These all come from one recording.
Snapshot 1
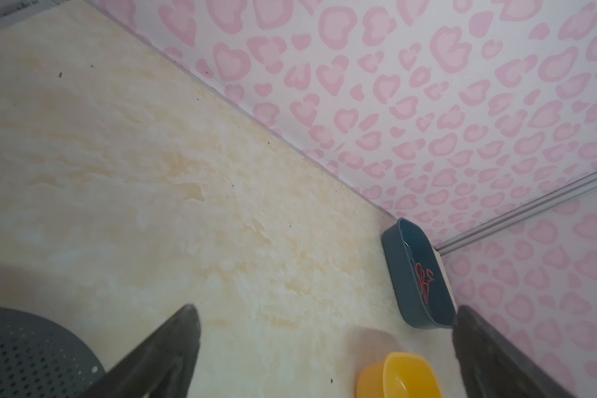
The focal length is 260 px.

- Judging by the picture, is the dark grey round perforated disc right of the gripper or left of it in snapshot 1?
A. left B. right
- A
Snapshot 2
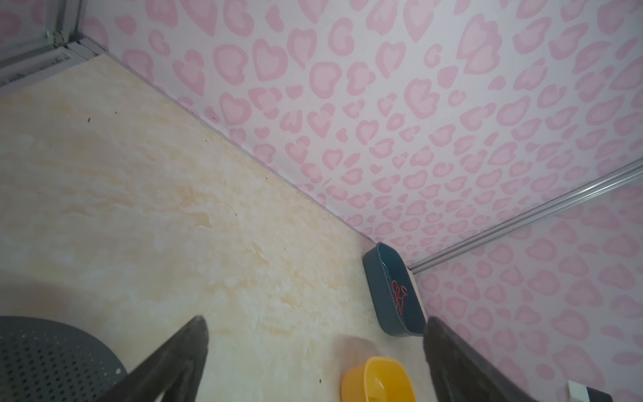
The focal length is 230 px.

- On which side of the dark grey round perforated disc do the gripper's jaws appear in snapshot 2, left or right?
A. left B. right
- B
